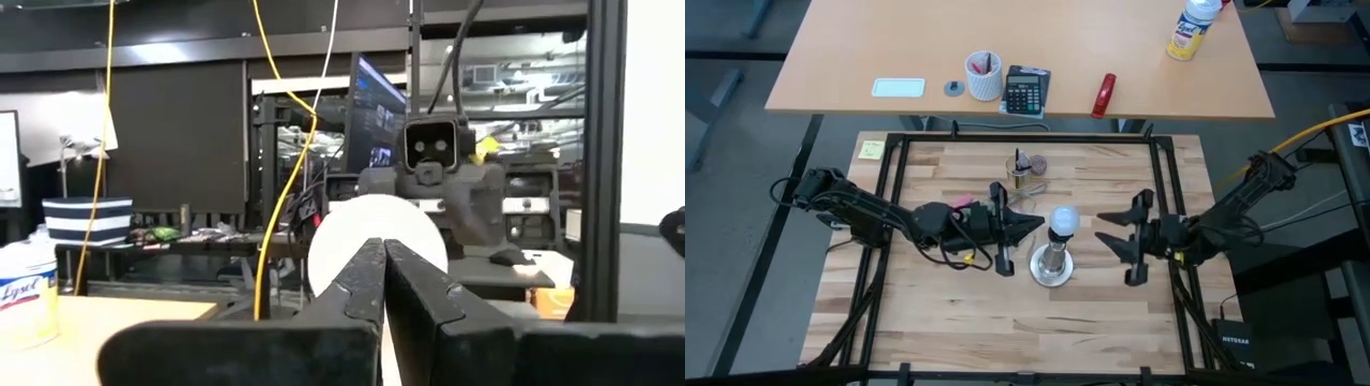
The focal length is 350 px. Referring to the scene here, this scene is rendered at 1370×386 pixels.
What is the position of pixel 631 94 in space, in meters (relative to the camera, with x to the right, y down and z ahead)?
(0.361, -0.130, 0.433)

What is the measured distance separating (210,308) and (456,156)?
878 millimetres

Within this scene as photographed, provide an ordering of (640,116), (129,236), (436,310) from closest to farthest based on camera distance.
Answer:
1. (436,310)
2. (640,116)
3. (129,236)

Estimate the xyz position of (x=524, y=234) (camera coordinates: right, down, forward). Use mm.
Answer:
(134, 28, 257)

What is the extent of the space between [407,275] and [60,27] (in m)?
3.935

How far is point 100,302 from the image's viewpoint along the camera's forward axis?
961 mm

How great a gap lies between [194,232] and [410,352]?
2136 mm

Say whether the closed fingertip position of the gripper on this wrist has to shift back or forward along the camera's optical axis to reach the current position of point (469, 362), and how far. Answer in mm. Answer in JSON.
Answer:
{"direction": "back", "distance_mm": 63}

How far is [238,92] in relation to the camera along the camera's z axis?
9.346 feet

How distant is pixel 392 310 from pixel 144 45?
11.437 feet

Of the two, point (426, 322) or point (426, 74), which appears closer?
point (426, 322)

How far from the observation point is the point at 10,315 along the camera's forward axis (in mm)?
695

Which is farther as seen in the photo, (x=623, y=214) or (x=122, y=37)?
(x=122, y=37)

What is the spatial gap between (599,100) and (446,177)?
297 mm

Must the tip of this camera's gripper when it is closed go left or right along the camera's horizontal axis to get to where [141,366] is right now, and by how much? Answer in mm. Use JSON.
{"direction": "left", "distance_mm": 31}

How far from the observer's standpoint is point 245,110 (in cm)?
284.7

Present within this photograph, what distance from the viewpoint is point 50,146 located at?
2.885 metres

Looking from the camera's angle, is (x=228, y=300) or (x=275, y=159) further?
(x=228, y=300)

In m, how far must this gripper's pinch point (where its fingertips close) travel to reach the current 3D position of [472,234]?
0.155

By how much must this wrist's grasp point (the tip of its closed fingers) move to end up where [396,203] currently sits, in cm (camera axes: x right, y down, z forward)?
(1.1, -1.6, 3.1)

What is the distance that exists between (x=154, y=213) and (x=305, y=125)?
94.46 inches

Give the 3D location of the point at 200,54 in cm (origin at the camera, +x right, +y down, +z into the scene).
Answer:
(-119.3, -115.8, 282.8)

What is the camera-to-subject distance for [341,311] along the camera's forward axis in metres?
0.062

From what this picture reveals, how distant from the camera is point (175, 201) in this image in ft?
9.580

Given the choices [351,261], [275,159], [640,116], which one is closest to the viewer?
[351,261]

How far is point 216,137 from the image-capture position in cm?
286.8

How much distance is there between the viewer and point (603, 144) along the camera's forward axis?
1.416ft
